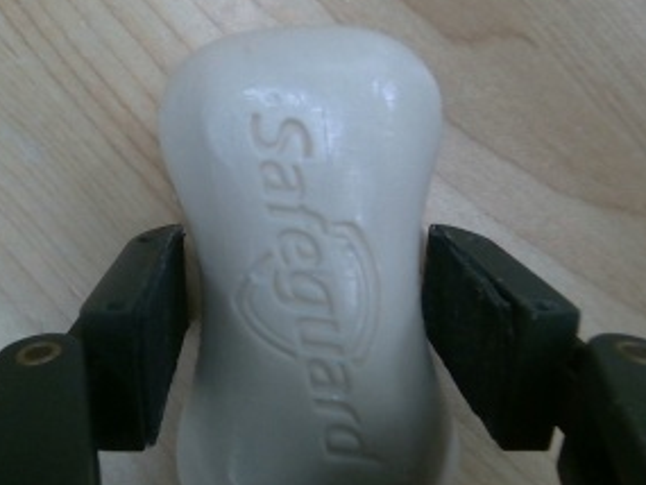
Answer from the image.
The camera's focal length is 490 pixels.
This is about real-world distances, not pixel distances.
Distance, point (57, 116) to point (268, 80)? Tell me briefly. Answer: Around 57 mm.
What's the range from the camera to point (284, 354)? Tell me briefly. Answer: The depth is 77 mm.
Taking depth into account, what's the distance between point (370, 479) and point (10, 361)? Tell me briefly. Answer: Just about 56 mm.
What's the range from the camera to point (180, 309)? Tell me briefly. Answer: I'd say 85 mm.
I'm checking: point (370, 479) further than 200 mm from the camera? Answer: no
